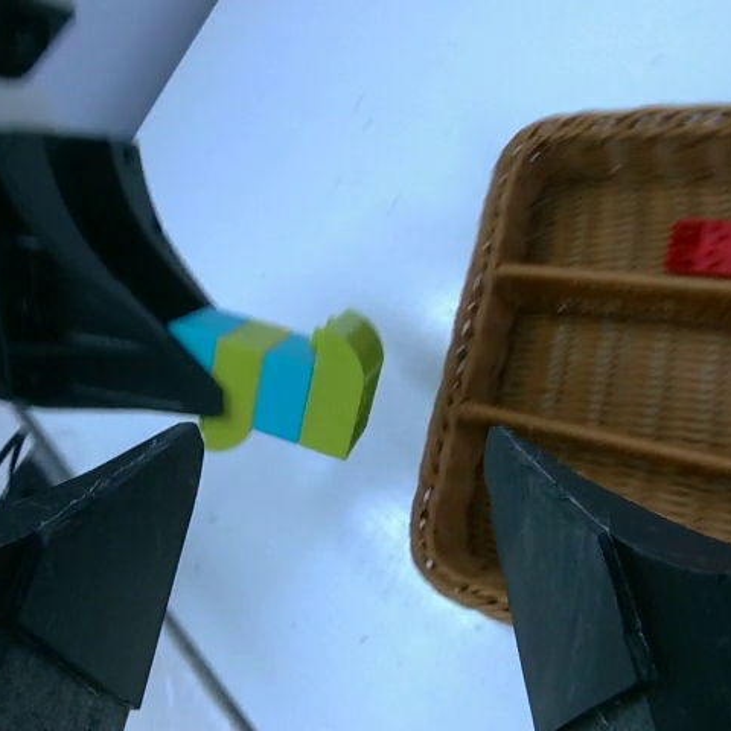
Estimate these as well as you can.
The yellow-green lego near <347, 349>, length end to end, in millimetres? About 54 mm
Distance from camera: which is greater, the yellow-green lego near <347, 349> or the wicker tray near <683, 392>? The wicker tray
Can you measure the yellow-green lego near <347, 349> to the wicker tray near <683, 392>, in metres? About 0.233 m
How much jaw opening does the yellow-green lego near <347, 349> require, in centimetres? About 2.3 cm
